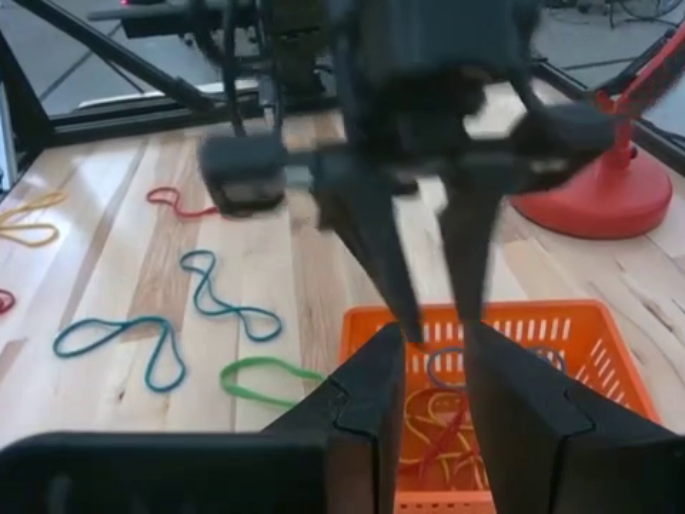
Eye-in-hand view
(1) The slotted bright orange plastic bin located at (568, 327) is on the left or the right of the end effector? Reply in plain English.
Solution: The slotted bright orange plastic bin? right.
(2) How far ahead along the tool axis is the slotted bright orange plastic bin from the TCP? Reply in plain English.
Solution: About 15.1 centimeters along the axis.
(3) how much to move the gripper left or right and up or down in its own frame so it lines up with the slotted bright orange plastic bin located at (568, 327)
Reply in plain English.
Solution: Move 9.5 centimeters right and 7.9 centimeters down.
